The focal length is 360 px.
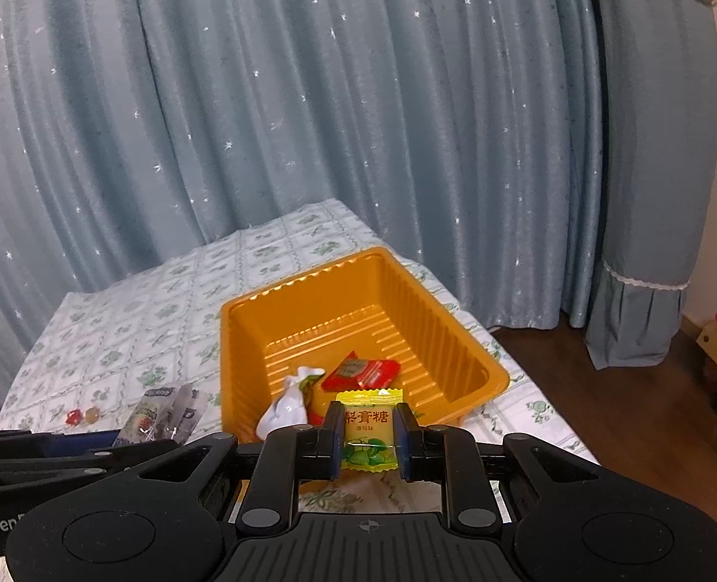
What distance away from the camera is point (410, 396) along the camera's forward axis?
33.2 cm

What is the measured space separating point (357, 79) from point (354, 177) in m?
0.266

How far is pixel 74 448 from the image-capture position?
13.2 cm

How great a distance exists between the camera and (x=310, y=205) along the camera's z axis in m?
0.861

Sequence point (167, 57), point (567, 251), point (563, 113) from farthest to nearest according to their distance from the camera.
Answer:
point (567, 251), point (563, 113), point (167, 57)

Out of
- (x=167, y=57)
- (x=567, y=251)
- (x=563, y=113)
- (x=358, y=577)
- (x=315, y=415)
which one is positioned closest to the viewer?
(x=358, y=577)

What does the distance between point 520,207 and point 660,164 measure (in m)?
0.514

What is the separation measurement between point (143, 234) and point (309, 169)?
18.31 inches

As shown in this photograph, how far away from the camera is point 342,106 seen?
85.6 centimetres

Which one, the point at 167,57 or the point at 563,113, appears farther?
the point at 563,113

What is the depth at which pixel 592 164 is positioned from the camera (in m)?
0.979

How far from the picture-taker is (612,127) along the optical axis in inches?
33.16

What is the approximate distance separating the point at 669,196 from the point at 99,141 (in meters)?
1.547

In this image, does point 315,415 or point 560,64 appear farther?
point 560,64

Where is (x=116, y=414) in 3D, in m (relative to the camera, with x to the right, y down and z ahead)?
(-0.325, 0.156, 0.396)

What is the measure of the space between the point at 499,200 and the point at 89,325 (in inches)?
47.56

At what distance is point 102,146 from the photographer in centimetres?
72.0

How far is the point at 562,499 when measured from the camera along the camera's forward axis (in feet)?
0.177

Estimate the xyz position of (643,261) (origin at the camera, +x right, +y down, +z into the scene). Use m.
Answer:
(0.896, -0.115, 0.915)

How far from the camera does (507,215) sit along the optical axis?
3.839ft

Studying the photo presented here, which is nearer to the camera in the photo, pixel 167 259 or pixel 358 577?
pixel 358 577

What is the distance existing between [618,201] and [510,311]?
24.35 inches

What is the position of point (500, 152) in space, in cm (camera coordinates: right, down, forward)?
(43.9, -44.5, 104.7)
